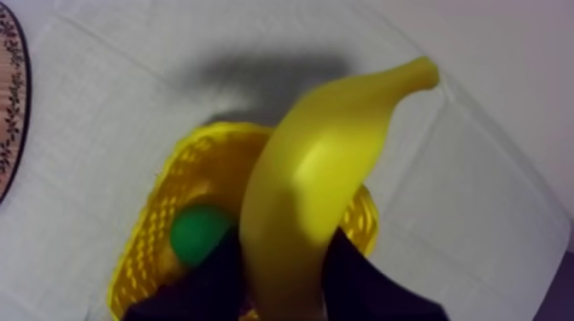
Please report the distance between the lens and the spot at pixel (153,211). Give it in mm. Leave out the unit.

219

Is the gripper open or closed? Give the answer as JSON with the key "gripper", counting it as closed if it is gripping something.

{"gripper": "closed"}

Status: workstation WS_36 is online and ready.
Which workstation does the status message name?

The status message names workstation WS_36.

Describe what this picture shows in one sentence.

A dark gripper holds a banana above a yellow basket with a green round object in it, on a table covered with a white cloth.

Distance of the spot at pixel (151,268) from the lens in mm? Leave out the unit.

260

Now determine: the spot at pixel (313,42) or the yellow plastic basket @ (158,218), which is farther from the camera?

spot at pixel (313,42)

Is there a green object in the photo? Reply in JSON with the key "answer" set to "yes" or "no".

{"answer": "yes"}

